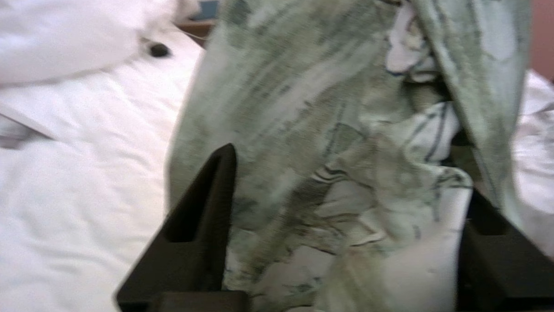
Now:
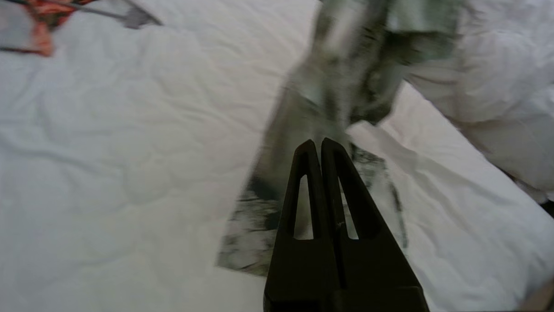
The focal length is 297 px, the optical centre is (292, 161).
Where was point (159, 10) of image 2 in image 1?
[50, 123]
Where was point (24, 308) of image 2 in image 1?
out of view
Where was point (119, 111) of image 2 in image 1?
out of view
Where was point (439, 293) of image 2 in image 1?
out of view
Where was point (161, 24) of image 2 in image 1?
[50, 137]
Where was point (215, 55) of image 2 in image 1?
[112, 171]
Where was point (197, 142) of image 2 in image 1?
[60, 309]
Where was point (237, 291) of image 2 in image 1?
out of view
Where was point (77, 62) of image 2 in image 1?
out of view
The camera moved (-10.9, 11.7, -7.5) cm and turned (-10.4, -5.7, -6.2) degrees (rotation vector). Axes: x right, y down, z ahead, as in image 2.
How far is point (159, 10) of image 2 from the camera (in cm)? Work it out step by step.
In image 1: (50, 123)
Lens distortion: small
Without the rotation = (50, 123) rotated by (10.4, 5.7, 6.2) degrees = (94, 47)
Disparity in x = 94 - 159 = -65 px
Pixels from centre = 94 - 292 = -198 px
Depth = (focal length * move right - pixels from centre * move ahead) / disparity = (297 * (-10.9) - (-198) * (-7.5)) / (-65) = (-3237.3 - 1485) / (-65) = -4722.3 / (-65) = 72.7 cm
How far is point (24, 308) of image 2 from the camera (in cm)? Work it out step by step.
In image 1: out of view, so can't triangulate
Depth by eye ~ 30.5 cm
